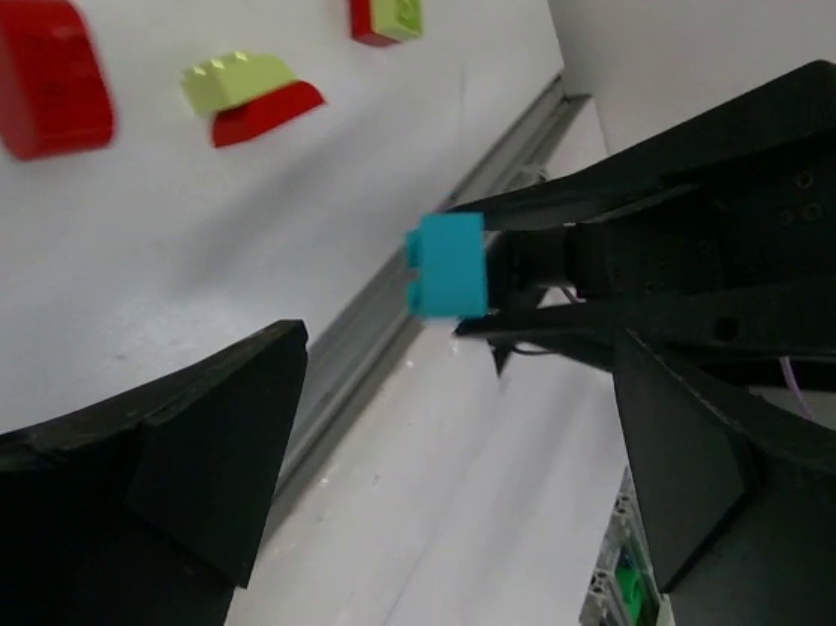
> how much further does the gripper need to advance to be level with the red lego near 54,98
Around 111 millimetres to go.
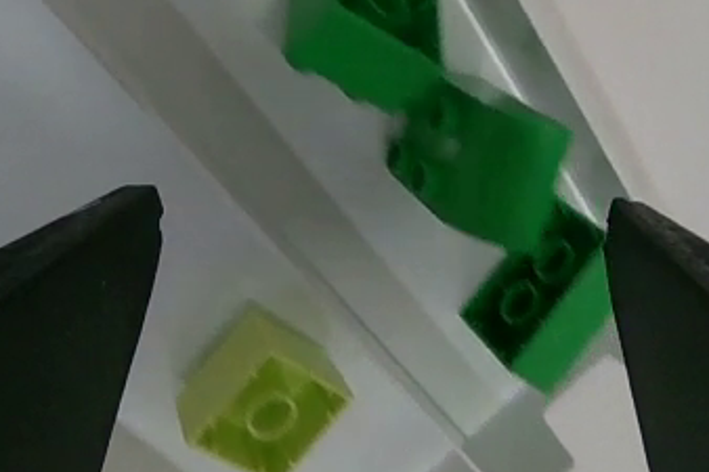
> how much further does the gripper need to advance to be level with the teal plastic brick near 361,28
Around 42 millimetres to go.
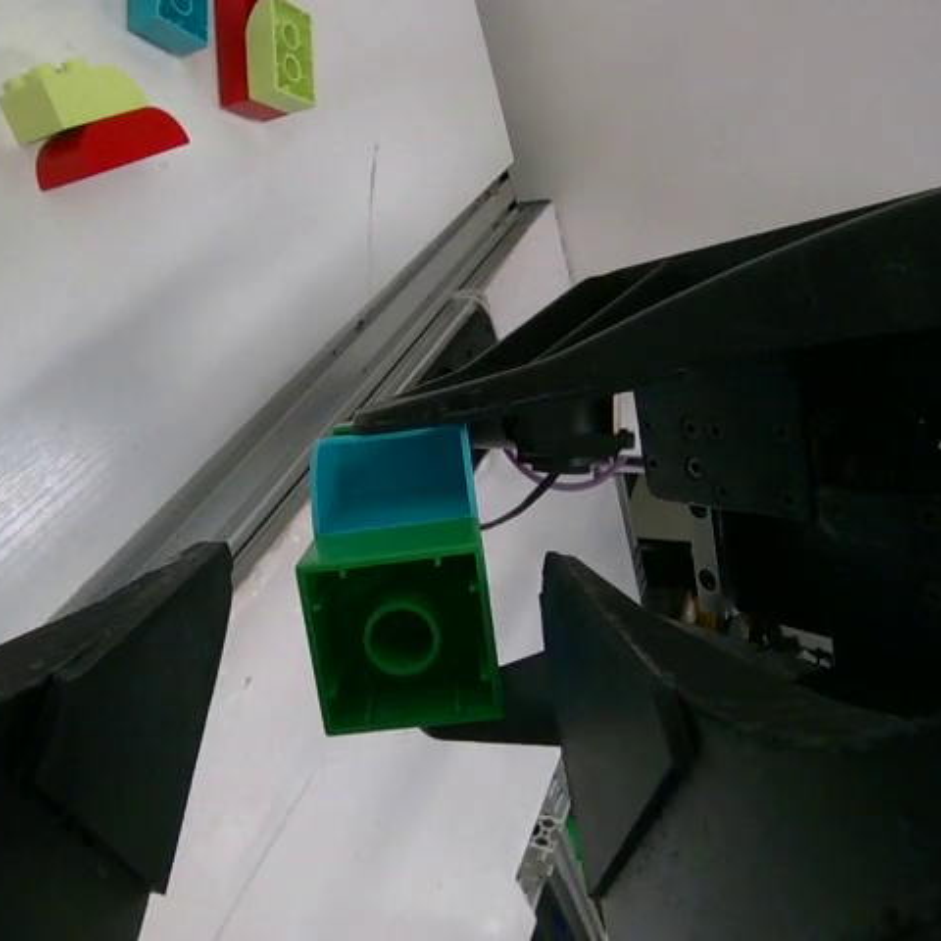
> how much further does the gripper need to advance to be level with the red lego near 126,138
Around 234 millimetres to go.
